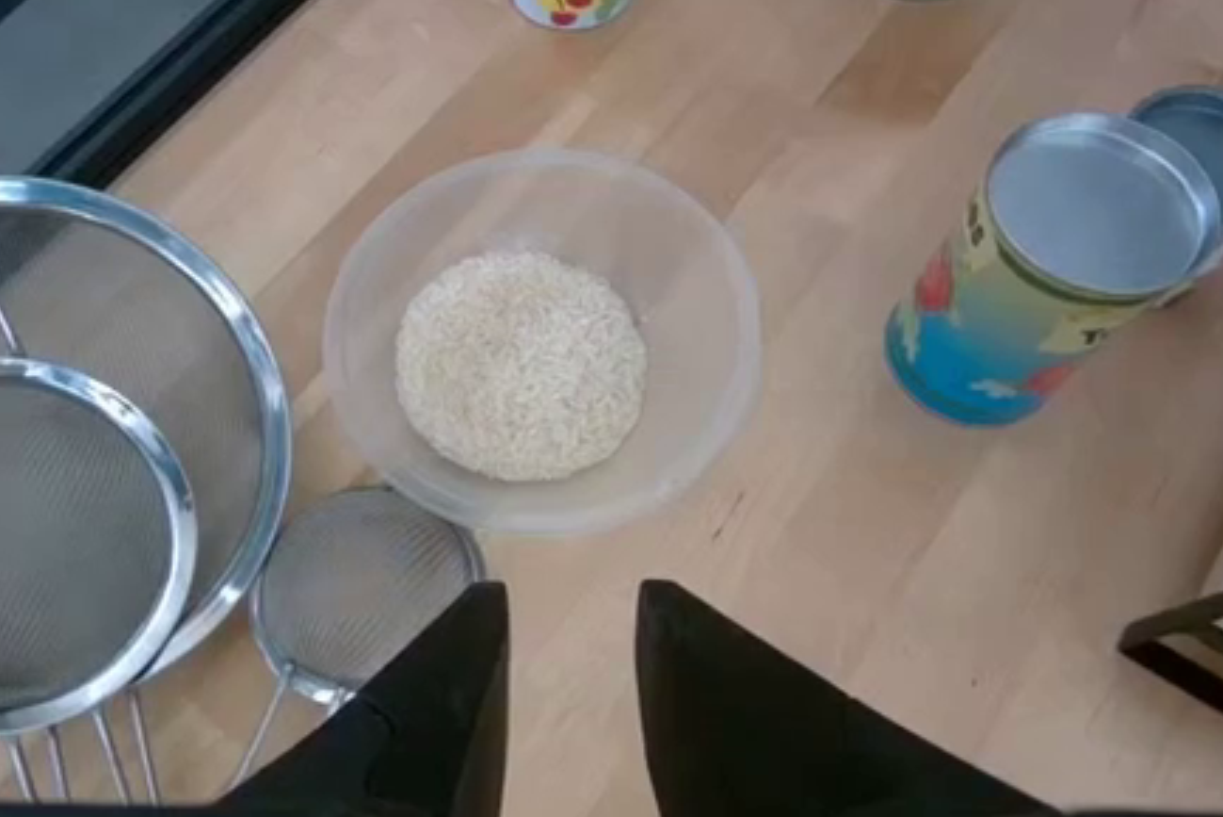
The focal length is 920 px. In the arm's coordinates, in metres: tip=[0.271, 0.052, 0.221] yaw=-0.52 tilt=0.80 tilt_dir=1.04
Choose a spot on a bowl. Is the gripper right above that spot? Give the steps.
Bowl: at (538, 343)
Where the gripper would land: (513, 797)
Error right in the image ≈ 0.012 m
Error up in the image ≈ 0.169 m
Image right, in the arm's axes = (cos(yaw), sin(yaw)) = (cos(-0.52), sin(-0.52)) = (0.868, -0.497)
Image up, in the arm's axes = (-sin(yaw), cos(yaw)) = (0.497, 0.868)
Move = error right · image right + error up · image up = 0.012 · (0.868, -0.497) + 0.169 · (0.497, 0.868) = (0.094, 0.141) m
Goal = tip + move = (0.271, 0.052) + (0.094, 0.141) = (0.365, 0.193) m
Distance to move = √(0.094² + 0.141²) = 0.169 m
Lined up (within 0.02 m)? 0.169 ≥ 0.02, so no
